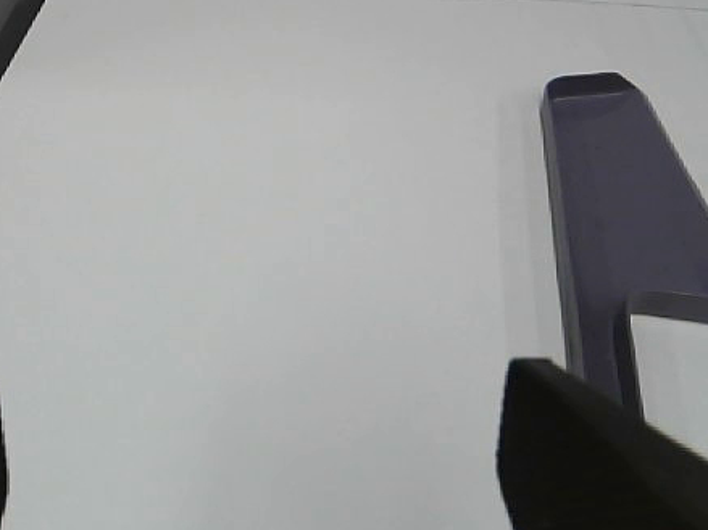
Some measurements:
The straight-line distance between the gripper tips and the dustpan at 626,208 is 43.0 centimetres.
